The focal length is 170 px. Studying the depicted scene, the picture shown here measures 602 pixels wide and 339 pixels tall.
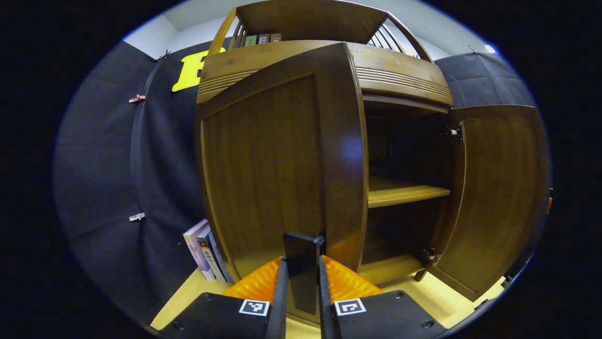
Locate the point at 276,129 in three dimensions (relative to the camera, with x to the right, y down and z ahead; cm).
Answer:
(-2.5, -4.6, 16.7)

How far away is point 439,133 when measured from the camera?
12.20 inches

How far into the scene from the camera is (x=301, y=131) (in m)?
0.151

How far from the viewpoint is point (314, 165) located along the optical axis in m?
0.148

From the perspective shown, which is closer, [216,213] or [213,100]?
[213,100]

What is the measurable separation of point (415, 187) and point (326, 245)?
330 mm

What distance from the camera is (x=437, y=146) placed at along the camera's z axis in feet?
1.074

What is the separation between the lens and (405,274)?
1.056 feet

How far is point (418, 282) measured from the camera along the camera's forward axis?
33.2cm

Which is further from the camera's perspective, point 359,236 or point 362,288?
point 359,236

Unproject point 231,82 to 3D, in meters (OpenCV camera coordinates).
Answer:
(-0.125, -0.183, 0.249)

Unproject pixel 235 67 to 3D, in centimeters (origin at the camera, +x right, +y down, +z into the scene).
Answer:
(-12.5, -22.5, 24.7)

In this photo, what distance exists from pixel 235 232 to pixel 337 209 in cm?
20.1

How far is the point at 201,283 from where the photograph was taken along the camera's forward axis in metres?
0.413

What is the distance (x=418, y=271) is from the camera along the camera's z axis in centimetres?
32.1

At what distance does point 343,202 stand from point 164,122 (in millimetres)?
925

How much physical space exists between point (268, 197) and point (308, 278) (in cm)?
11.1

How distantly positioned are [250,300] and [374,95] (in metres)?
0.352

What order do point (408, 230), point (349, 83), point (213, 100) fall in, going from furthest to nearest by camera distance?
point (408, 230) → point (213, 100) → point (349, 83)

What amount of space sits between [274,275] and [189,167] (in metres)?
0.773

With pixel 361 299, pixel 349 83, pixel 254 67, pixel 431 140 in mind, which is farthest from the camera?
pixel 431 140

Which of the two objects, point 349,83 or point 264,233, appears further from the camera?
point 264,233

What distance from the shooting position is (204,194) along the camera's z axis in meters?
0.276
